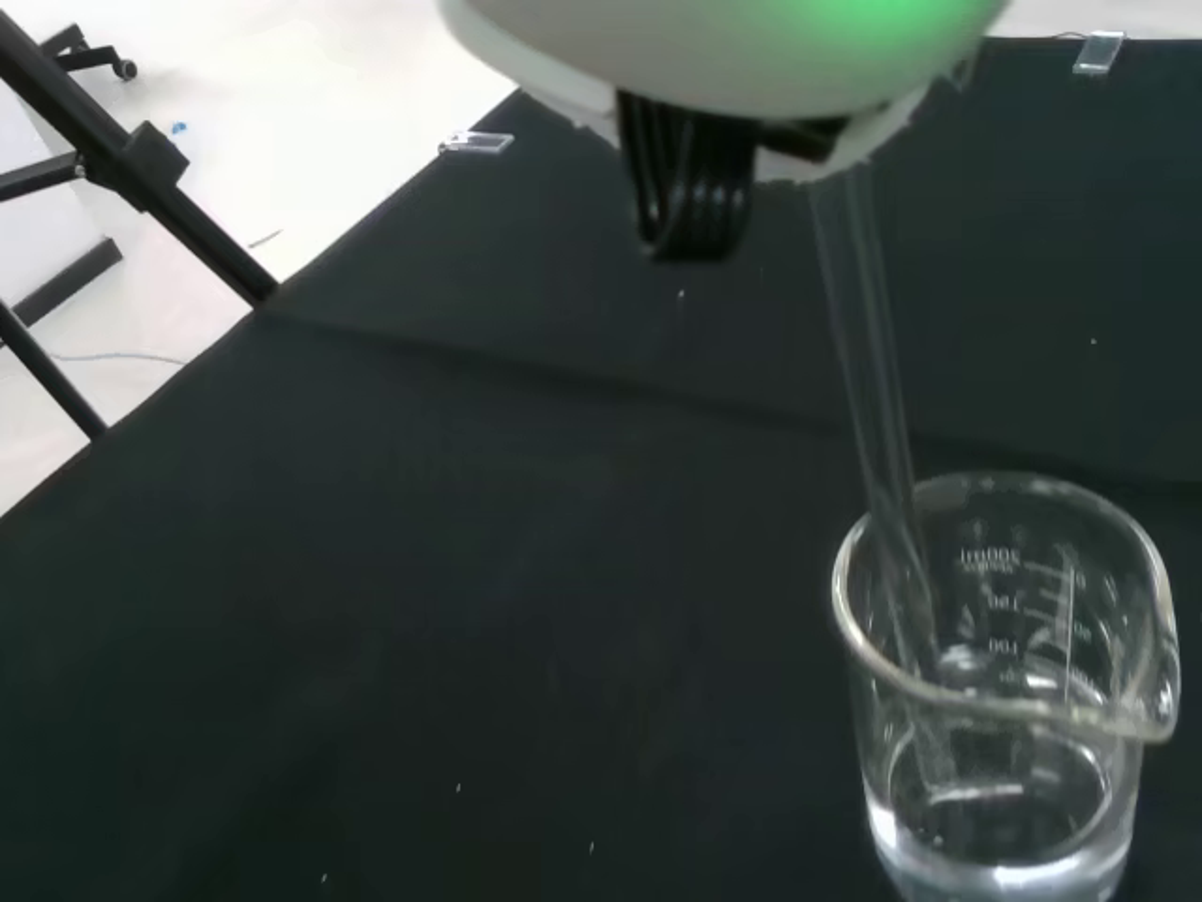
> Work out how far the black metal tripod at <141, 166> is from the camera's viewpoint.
The scene depth at the black metal tripod at <141, 166> is 58.3 cm.
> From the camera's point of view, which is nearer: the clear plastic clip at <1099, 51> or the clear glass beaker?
Of the clear plastic clip at <1099, 51> and the clear glass beaker, nearest the camera position is the clear glass beaker.
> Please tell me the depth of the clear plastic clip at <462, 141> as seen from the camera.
The image puts the clear plastic clip at <462, 141> at a depth of 70.9 cm.
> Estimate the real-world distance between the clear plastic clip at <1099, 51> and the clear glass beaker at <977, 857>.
Between the clear plastic clip at <1099, 51> and the clear glass beaker at <977, 857>, the distance is 50.4 cm.
